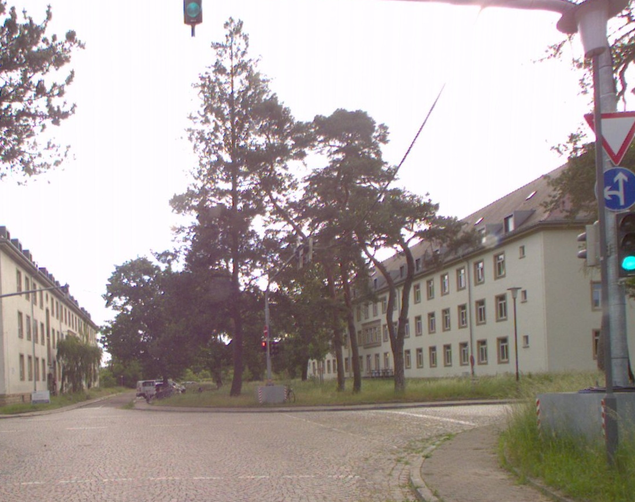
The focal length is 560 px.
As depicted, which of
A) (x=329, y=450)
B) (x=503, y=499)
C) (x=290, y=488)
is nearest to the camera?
(x=503, y=499)

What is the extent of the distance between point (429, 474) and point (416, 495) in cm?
129

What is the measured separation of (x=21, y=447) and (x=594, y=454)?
11.6m

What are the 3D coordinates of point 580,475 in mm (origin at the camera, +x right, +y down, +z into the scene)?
(2850, 2514, 6933)

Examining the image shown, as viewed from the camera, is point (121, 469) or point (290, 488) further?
point (121, 469)

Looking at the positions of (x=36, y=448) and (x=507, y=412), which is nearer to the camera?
(x=507, y=412)

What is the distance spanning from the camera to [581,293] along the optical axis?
48266 millimetres

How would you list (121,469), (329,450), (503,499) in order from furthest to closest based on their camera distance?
(329,450) > (121,469) > (503,499)

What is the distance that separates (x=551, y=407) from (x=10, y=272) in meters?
40.4

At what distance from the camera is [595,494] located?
20.7 feet

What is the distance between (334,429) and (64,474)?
9.46 metres

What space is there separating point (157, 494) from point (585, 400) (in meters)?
5.86

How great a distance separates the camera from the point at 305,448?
467 inches

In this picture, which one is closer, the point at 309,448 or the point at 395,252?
the point at 309,448

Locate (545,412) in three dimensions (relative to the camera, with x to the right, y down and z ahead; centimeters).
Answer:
(309, 230, 879)

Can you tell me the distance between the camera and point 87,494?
660 cm

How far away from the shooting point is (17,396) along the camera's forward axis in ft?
124

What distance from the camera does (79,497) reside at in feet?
21.1

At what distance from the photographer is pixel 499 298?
53.2m

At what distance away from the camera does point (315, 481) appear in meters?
8.01

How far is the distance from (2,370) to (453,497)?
37.4 m

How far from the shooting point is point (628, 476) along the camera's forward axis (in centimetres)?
614

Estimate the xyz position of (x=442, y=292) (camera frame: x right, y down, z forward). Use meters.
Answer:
(11.68, 4.51, 62.17)
